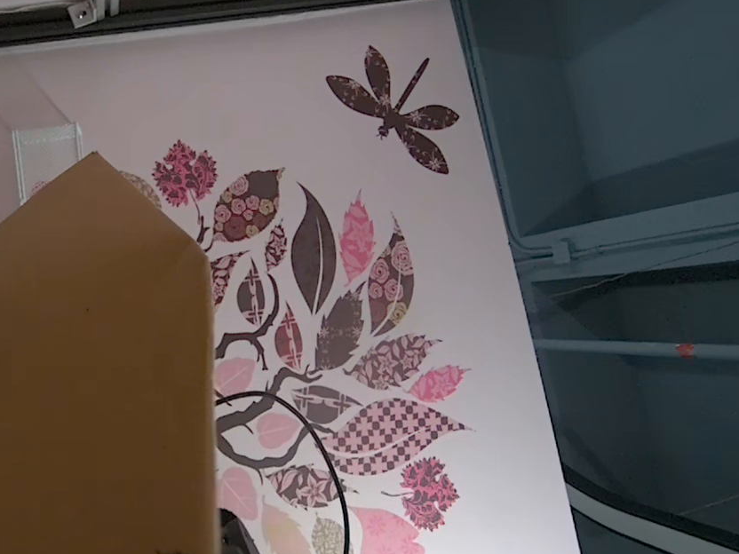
What's the distance from my viewpoint to point (301, 480)?
Around 77.9 centimeters

Find the real distance, not the image one, between point (315, 61) and point (363, 399).
Around 43.9 centimeters

How far from the camera would you say point (315, 61) is?
Around 84.7 centimeters

Say the depth of point (363, 399).
Around 82.3 centimeters

Depth reading at point (732, 111)?
Around 282.8 centimeters

If you measured from the camera, would point (736, 214) or point (687, 137) be closer?
Point (736, 214)

the camera and point (474, 331) less than 60 centimeters apart? True or false?
False

